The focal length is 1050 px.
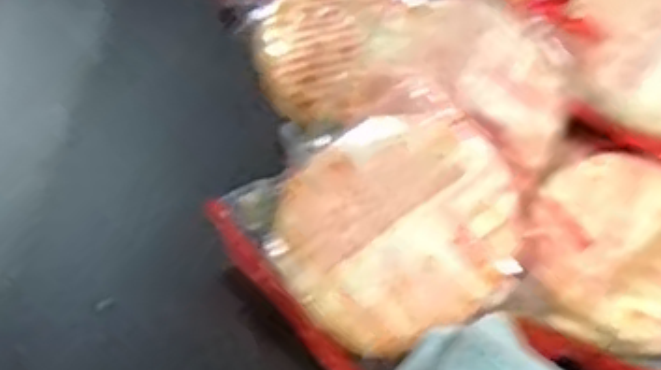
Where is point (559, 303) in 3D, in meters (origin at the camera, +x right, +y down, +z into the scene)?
(0.079, 0.041, 0.366)

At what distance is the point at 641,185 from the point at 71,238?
0.750 feet

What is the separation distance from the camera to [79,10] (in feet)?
1.421

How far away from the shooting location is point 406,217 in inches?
14.03

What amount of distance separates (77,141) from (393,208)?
0.144 metres

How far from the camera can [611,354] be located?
0.364 meters

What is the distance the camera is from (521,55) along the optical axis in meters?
0.398

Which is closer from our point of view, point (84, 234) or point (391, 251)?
point (391, 251)

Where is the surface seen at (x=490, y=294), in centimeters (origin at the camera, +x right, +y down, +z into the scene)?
(5.4, 3.7, 35.6)

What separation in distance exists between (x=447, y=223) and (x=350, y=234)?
33 mm

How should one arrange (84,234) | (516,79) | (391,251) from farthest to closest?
(84,234), (516,79), (391,251)

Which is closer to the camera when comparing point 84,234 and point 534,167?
point 534,167

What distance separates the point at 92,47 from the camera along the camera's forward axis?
0.429m

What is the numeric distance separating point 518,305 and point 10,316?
0.207 m

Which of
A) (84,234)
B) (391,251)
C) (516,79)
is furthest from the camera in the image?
(84,234)

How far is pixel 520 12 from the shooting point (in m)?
0.402

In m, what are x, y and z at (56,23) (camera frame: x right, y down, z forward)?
(-0.111, -0.065, 0.427)

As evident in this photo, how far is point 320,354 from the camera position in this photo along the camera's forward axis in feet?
1.150

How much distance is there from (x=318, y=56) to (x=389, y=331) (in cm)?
11.9

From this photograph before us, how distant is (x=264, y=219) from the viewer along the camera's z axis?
0.363 metres

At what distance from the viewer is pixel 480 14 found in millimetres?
397

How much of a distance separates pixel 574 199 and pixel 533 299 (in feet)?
0.151

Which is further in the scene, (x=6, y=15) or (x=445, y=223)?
(x=6, y=15)
